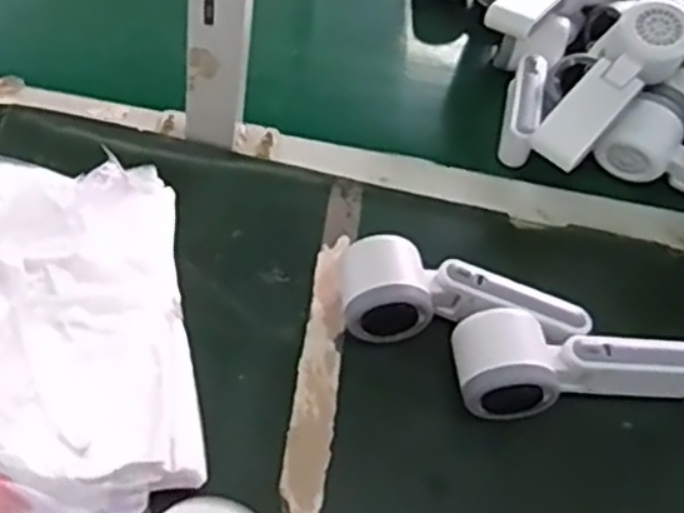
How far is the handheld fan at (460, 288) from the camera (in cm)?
55.8
